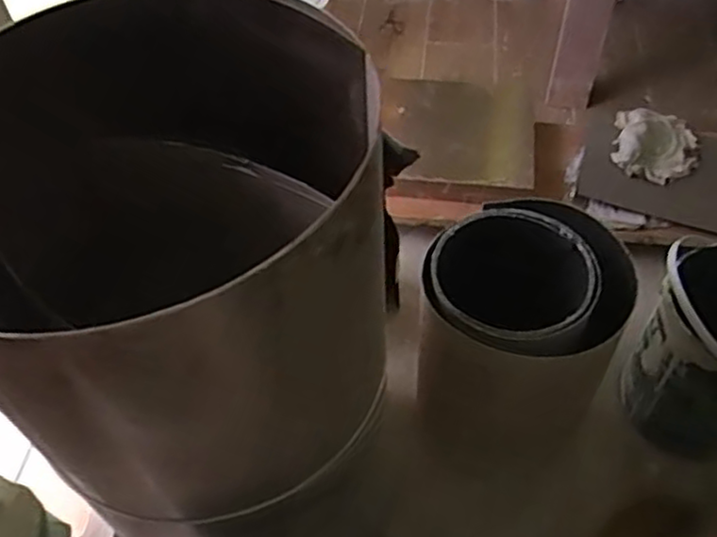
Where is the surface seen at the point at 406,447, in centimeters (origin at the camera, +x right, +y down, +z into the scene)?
(5.8, 21.8, 85.9)

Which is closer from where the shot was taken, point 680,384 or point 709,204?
point 680,384

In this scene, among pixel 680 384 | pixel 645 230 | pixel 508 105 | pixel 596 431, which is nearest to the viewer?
pixel 680 384

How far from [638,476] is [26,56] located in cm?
82.6

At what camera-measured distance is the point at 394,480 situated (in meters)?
0.877

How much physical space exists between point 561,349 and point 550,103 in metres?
1.528

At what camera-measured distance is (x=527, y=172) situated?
1.075m

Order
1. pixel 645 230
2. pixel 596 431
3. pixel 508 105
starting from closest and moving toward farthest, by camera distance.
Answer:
pixel 596 431 → pixel 645 230 → pixel 508 105

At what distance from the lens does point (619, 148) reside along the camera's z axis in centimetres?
113.8

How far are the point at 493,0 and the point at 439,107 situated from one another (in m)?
1.330

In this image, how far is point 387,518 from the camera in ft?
2.800

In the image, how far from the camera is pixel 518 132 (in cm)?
111.7

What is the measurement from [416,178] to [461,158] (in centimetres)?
9.6

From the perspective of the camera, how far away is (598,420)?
930 millimetres

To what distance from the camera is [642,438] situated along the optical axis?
915mm

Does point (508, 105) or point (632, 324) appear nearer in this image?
point (632, 324)

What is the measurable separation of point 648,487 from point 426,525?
290 mm

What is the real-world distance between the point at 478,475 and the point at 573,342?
0.881ft

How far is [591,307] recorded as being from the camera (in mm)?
660

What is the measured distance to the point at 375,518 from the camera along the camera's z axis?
85.2 cm

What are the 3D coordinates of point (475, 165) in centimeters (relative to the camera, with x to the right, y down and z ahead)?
(18.4, -16.2, 109.8)

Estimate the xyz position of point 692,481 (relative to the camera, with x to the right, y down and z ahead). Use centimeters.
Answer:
(42.5, 27.2, 89.1)
